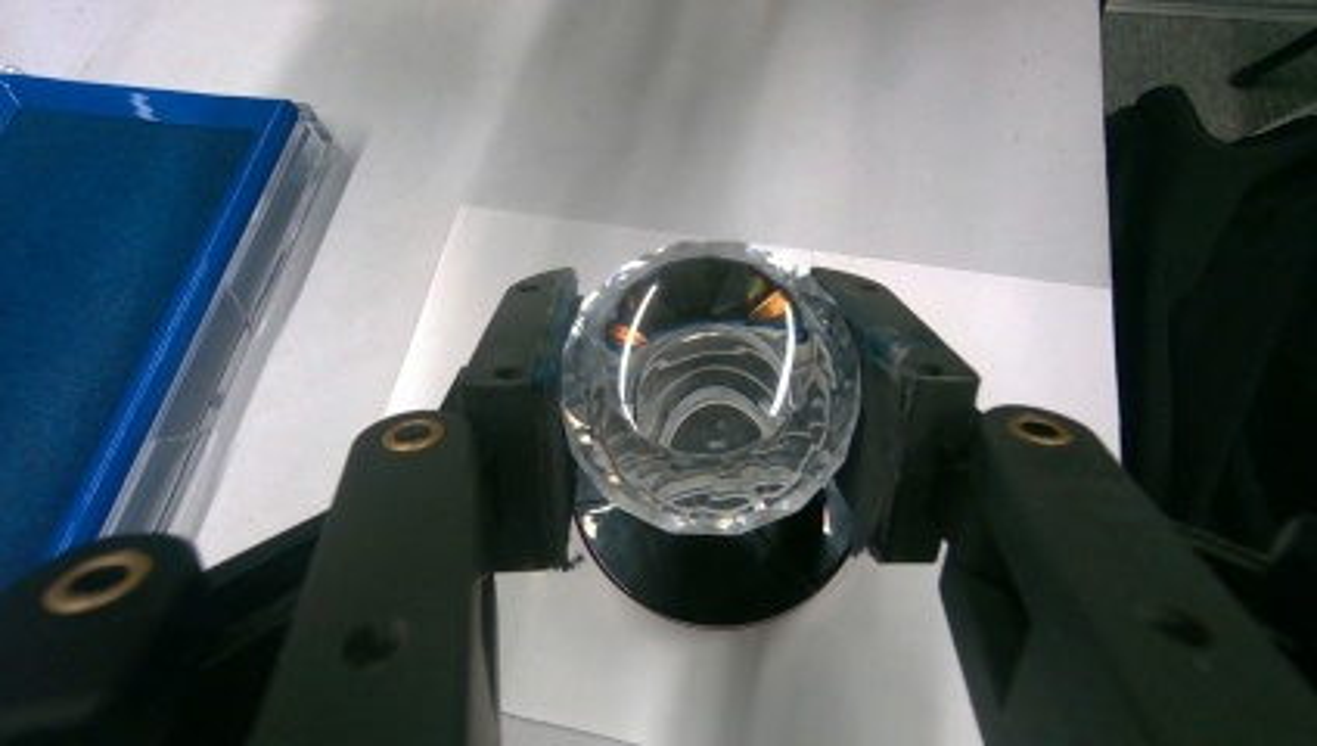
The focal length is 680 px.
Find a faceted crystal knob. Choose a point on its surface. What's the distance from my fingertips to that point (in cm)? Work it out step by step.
Where the fingertips would meet: at (689, 344), depth ≈ 10.8 cm
Faceted crystal knob: at (709, 365), depth ≈ 9.4 cm
Forward = object depth − fingertip depth = 9.4 − 10.8 = -1.4 cm
Right of the fingertips ≈ 0.2 cm
Down from the fingertips ≈ 0.3 cm
Total distance = √(forward² + right² + down²) = √((-1.4)² + 0.2² + 0.3²) = 1.4 cm
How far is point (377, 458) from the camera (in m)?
0.07
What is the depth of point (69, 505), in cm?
12.7
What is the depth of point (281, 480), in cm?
14.2
